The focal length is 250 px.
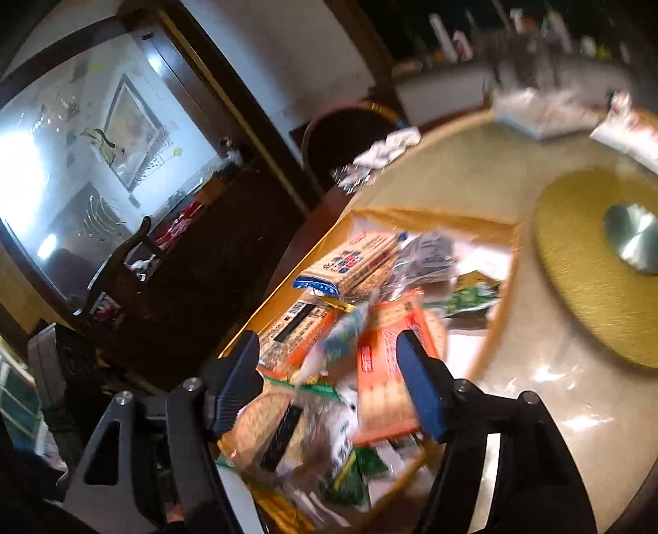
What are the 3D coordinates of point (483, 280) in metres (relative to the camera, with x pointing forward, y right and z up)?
(0.173, 0.124, -0.007)

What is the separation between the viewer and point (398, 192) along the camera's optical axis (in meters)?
0.454

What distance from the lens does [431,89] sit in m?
1.066

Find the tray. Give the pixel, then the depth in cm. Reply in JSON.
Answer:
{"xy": [506, 293], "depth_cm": 16.0}

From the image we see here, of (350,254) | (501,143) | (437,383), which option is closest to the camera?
(437,383)

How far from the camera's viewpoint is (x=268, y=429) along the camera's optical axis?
0.163 meters

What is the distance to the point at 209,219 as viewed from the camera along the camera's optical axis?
3.398ft

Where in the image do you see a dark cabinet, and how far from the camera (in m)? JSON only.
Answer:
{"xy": [185, 255], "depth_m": 0.913}

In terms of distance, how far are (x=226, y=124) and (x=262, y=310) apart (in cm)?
132.0

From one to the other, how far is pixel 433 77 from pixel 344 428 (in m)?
1.576

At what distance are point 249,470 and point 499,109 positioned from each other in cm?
78.3

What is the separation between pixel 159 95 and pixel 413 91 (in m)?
1.459

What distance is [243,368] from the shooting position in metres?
0.093

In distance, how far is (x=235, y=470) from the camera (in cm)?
14.4

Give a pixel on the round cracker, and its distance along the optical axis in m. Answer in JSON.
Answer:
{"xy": [267, 427], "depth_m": 0.165}

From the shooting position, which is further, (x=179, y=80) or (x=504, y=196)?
(x=179, y=80)

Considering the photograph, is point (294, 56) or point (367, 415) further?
point (294, 56)

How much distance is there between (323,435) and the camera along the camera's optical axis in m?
0.152

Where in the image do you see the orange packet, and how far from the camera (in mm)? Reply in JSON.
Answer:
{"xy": [383, 370], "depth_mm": 155}

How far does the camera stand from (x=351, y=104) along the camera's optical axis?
1.282 meters

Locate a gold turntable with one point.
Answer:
(596, 263)

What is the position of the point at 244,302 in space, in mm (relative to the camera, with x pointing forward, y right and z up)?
(1105, -374, -141)
